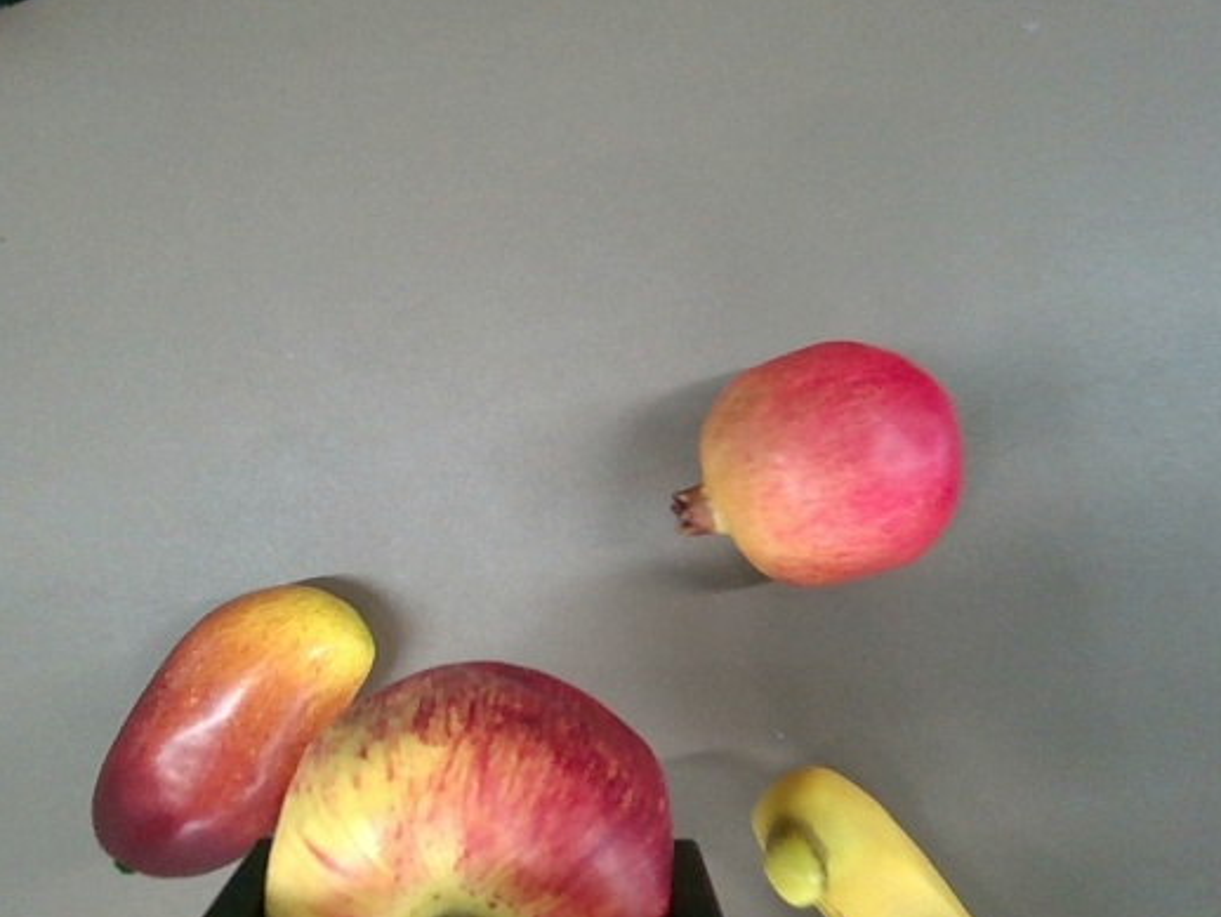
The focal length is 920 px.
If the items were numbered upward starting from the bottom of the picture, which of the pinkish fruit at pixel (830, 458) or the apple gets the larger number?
The pinkish fruit

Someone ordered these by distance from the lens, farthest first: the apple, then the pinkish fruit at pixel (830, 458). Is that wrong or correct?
Wrong

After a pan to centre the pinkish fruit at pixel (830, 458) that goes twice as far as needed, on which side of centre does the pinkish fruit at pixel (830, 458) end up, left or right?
Left

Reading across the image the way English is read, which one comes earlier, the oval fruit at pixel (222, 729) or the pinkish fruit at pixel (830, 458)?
The oval fruit

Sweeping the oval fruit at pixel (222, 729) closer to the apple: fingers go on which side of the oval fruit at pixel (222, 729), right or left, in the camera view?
Left

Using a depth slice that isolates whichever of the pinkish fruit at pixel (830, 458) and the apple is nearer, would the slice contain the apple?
Yes

